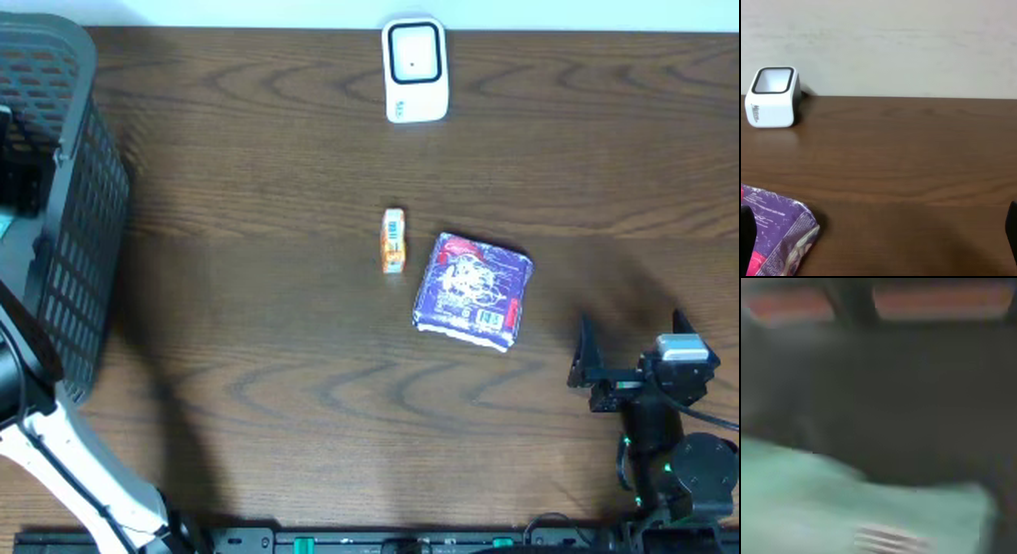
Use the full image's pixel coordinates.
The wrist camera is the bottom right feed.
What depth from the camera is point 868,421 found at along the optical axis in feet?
0.475

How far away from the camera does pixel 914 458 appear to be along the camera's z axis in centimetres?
14.2

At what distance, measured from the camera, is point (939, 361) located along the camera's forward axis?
0.143m

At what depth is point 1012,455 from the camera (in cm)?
13.8

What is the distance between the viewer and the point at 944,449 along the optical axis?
14.1 centimetres

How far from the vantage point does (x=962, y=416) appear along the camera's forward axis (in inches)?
5.55

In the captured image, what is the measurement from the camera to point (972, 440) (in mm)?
140
